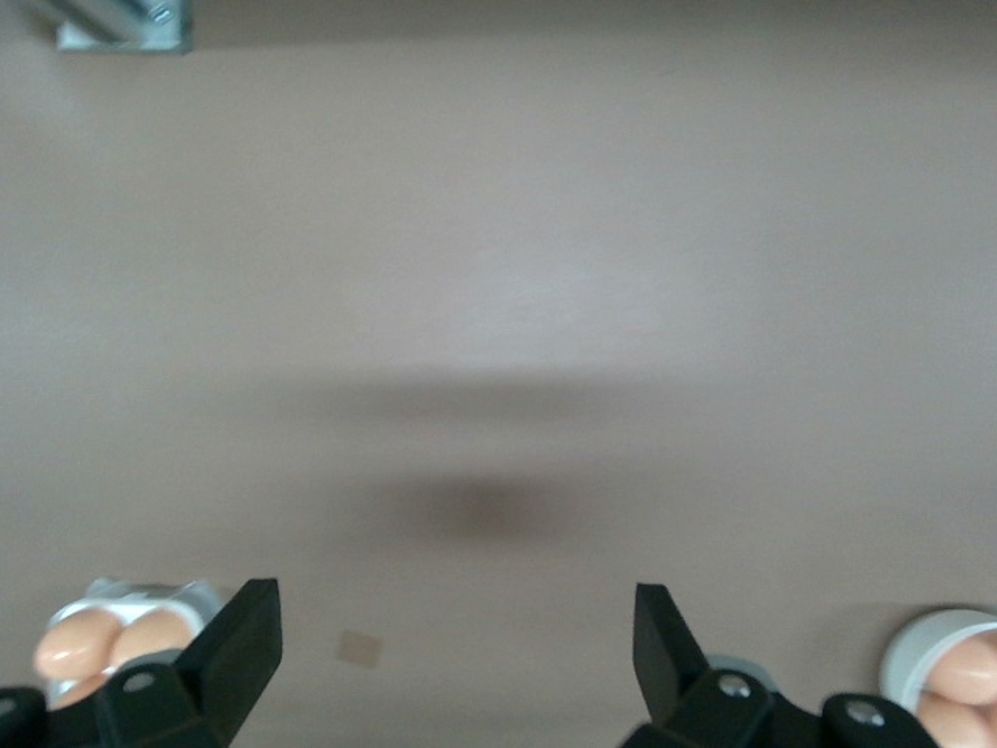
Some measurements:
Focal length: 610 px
1. Where does the egg seen at <73, 647> sit, left or right, with respect to the gripper?
left
2. Determine if the end effector, advanced 20 inches along its pointing direction, would still be short of the egg seen at <73, 647>.
no
3. Measure how far the egg seen at <73, 647> sits above or below the gripper's centerline in the wrist view. (in inches)
down by 5.3 inches
